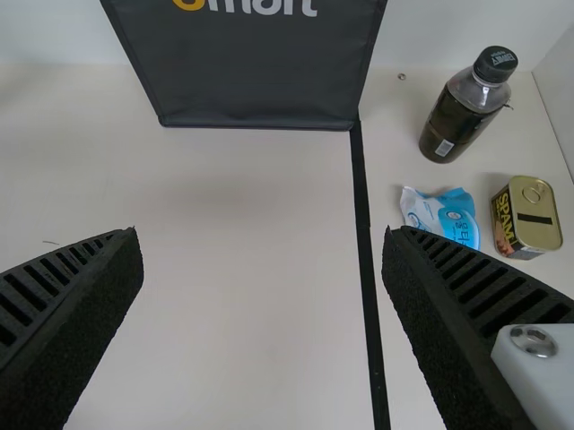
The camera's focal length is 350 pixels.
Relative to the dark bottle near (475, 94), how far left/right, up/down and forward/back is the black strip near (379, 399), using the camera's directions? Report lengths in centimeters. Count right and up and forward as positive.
(-11.5, -34.1, -1.7)
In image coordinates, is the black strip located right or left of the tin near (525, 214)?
left
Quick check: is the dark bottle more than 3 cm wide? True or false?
true
